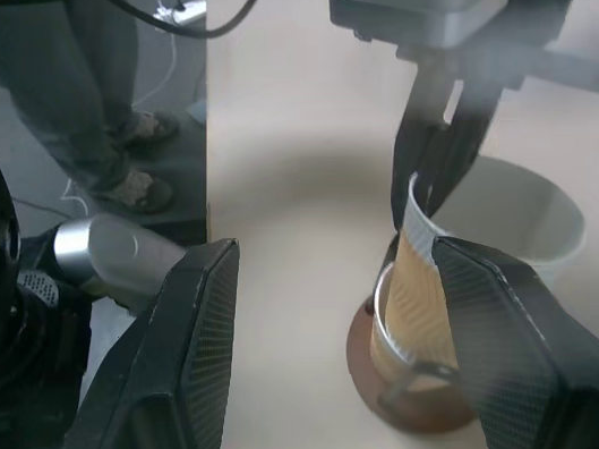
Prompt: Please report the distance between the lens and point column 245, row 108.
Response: roughly 42.1 centimetres

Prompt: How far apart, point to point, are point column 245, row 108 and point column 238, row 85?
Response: roughly 3.2 centimetres

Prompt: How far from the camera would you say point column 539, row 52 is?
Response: roughly 13.9 centimetres

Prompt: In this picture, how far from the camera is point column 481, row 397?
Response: roughly 7.8 centimetres

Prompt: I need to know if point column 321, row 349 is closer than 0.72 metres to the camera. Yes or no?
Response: yes

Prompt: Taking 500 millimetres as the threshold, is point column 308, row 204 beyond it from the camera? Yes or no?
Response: no

